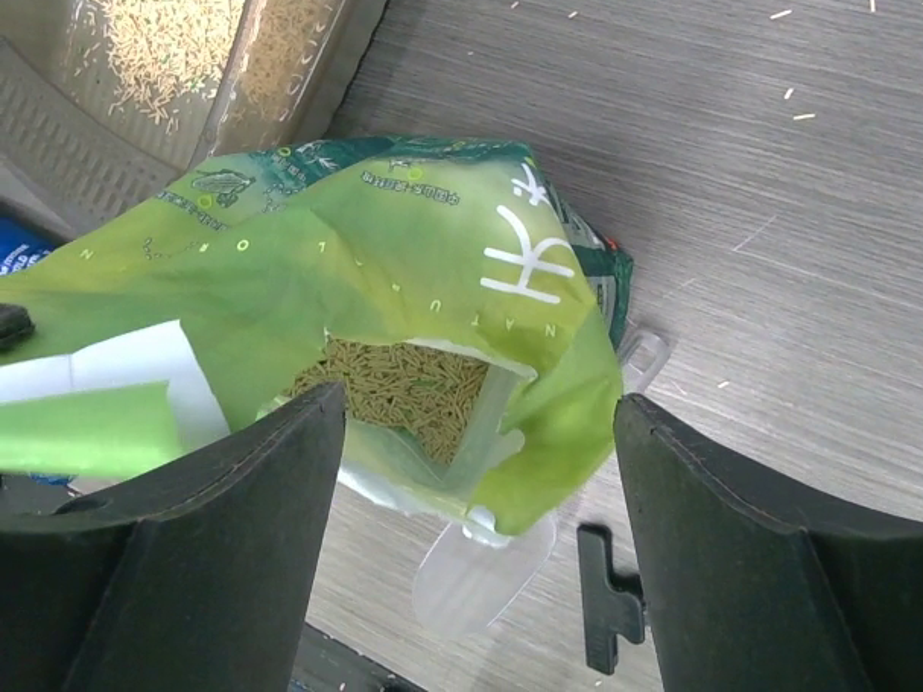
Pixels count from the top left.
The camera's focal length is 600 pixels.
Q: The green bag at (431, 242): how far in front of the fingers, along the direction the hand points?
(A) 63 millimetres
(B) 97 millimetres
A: (A)
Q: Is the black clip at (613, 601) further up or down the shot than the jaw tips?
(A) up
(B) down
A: (B)
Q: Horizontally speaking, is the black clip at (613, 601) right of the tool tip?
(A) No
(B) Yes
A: (B)
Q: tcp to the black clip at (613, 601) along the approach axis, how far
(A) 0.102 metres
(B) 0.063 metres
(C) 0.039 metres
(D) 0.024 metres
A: (D)
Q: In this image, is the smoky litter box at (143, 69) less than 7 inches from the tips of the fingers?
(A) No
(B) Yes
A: (A)
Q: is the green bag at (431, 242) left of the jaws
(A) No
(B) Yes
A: (B)
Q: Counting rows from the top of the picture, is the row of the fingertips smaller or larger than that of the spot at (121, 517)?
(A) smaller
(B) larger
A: (A)
